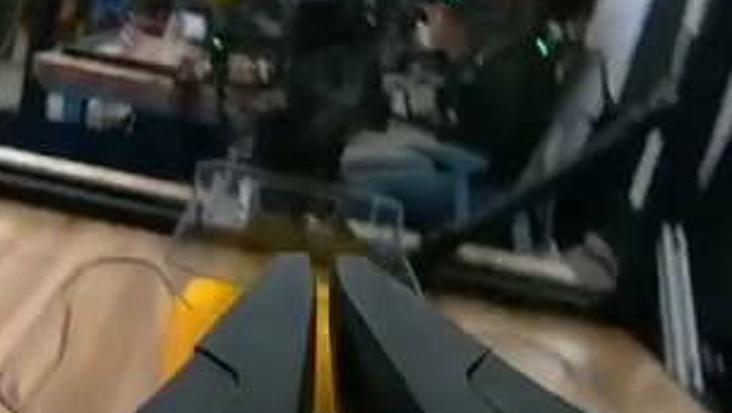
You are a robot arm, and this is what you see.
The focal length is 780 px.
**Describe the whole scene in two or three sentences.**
Two dark grey gripper fingers point forward over a light wood-look surface, with a clear plastic container just beyond their tips and something bright yellow-orange beneath them. A thin cable curves across the surface on the left, and a dark frame edge runs behind the container. The background is blurred and cluttered, with dark shapes, a bluish object and small green lights.

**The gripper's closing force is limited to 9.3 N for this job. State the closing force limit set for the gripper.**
The gripper's closing force is limited to 9.3 N.

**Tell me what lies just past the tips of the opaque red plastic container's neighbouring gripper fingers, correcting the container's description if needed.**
The container is clear, not opaque red.

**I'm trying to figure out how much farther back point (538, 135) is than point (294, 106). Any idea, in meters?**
~1.53 meters.

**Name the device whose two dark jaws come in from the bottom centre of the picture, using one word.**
Gripper

